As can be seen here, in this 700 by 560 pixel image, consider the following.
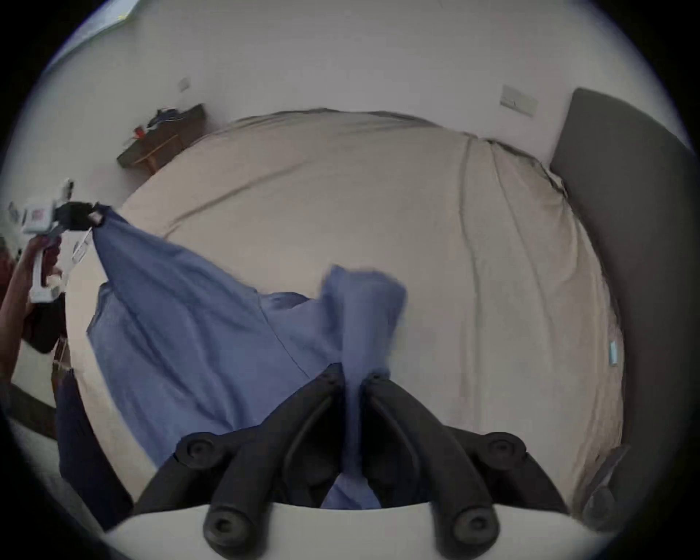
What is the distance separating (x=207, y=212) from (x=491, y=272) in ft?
1.945

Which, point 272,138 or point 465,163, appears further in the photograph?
point 272,138

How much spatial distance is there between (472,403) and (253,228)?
0.438 meters

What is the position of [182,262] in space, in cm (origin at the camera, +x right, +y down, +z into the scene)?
(-29.5, -3.2, 28.6)

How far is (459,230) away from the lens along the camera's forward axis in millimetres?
335

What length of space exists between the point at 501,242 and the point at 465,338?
0.219 metres

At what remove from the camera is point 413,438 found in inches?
1.94

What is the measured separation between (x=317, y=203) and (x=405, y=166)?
0.857 feet

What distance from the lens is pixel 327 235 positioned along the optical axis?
0.335 meters

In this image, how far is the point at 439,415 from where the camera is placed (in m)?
0.188

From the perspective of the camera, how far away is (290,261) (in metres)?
0.308

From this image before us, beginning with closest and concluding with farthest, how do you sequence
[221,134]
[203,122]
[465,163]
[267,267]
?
[267,267], [465,163], [221,134], [203,122]

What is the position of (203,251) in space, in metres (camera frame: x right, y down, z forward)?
(-0.280, -0.056, 0.331)

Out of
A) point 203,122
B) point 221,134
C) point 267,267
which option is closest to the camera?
point 267,267

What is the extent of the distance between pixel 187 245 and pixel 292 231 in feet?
0.787

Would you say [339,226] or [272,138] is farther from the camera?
[272,138]

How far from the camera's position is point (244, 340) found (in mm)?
221

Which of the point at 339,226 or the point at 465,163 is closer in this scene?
the point at 339,226

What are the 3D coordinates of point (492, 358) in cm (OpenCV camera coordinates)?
(18.4, 10.1, 21.5)

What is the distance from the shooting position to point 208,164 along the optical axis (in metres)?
0.578

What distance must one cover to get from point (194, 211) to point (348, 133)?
56.0 centimetres

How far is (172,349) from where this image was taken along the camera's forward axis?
0.675 feet

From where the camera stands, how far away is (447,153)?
53.7cm
